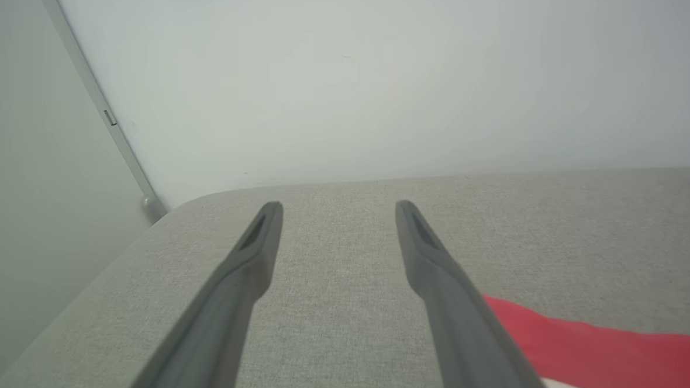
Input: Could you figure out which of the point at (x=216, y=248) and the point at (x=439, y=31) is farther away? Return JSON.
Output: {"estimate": "point at (x=439, y=31)"}
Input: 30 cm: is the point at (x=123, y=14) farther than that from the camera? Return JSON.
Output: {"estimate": true}
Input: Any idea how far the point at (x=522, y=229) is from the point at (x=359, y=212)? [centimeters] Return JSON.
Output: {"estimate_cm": 18.1}
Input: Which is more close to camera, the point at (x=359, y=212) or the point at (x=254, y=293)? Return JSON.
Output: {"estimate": "point at (x=254, y=293)"}
